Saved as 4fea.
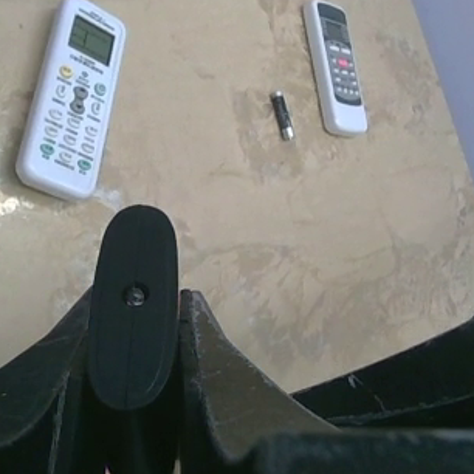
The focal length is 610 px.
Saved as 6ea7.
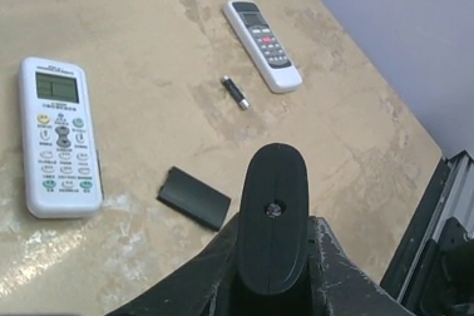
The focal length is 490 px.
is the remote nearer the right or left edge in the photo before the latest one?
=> left
